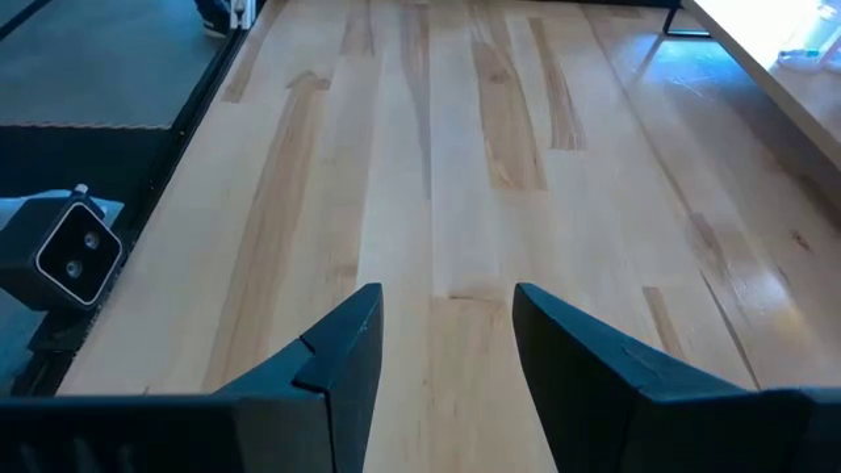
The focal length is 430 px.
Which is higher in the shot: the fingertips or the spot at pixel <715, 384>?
The fingertips
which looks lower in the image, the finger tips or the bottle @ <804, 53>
The finger tips
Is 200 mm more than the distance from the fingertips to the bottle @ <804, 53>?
No
